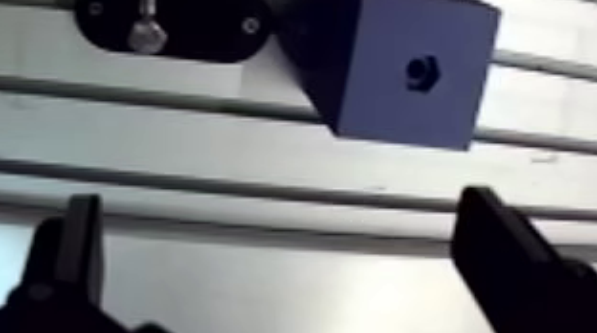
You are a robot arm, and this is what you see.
### Pixel (590,46) — depth?
(a) 78.9 cm
(b) 139.2 cm
(c) 44.8 cm
c

### Can you tell how far the holder @ (211,20) is from the camera?
(a) 57.2 cm
(b) 37.9 cm
(c) 25.1 cm
(d) 86.4 cm
b

### Estimate how far from the lens the block @ (381,94) is.
(a) 35.3 cm
(b) 12.5 cm
(c) 7.4 cm
(d) 21.0 cm
a

### Where along the depth axis is pixel (353,75), counting from the camera?
(a) 328.0 cm
(b) 73.2 cm
(c) 34.5 cm
(d) 154.9 cm
c

### the depth at pixel (485,60)?
(a) 78.2 cm
(b) 52.9 cm
(c) 24.2 cm
(d) 35.8 cm
d

### Find the depth of pixel (532,207).
(a) 48.8 cm
(b) 28.7 cm
a

### Where along the depth axis is pixel (364,94), counting from the camera?
(a) 35.0 cm
(b) 72.3 cm
a

### Distance, the holder @ (211,20) to the block @ (381,94)?
(a) 27.6 cm
(b) 9.9 cm
(c) 5.9 cm
(d) 16.5 cm
b

